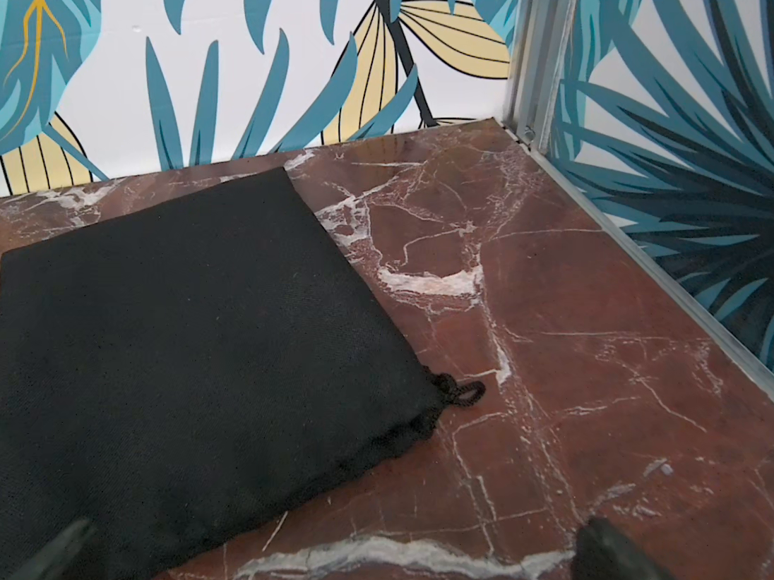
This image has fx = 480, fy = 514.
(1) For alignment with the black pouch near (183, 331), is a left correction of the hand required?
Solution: yep
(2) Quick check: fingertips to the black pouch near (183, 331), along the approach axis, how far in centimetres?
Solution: About 16.2 cm, forward only.
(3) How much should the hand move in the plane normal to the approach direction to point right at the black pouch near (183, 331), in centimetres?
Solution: Move the gripper 8.7 cm to the left and 6.0 cm down.
